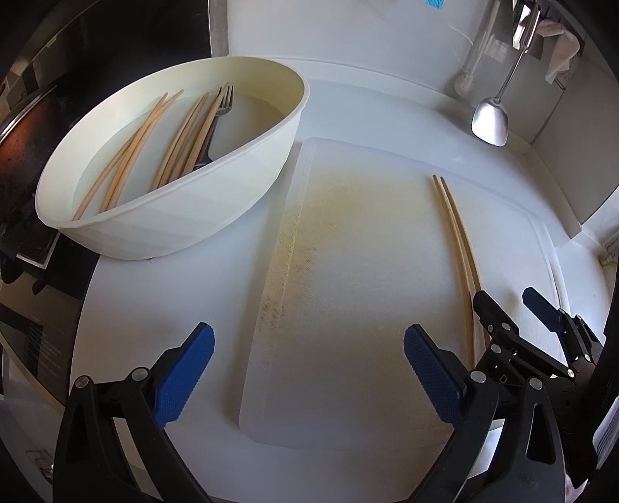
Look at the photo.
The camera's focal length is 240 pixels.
Of the fork seen at (x=223, y=108) and the white bowl seen at (x=186, y=217), the one farther from the camera is the fork.
The estimated depth of point (x=512, y=246) from the camera is 20 centimetres.
The estimated depth of point (x=206, y=118) from the camera is 22 centimetres.
Between point (x=297, y=186) and point (x=356, y=98), the more distant from the lens is point (x=356, y=98).
As the crow flies, point (x=512, y=246) to point (x=373, y=239) is 19 centimetres.
The segment joining point (x=297, y=186) and the fork seen at (x=223, y=108) has a length of 15 centimetres.
Relative to the camera, point (x=256, y=367) sits at a depth of 13 centimetres.
